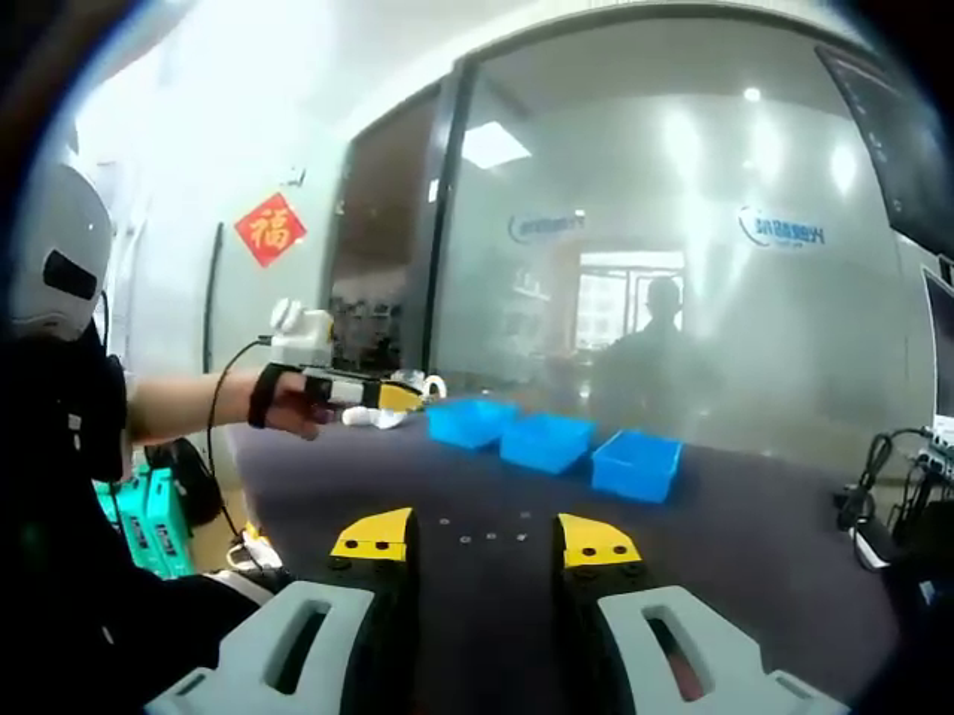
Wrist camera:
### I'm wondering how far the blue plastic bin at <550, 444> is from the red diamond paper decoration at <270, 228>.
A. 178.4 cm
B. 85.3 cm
A

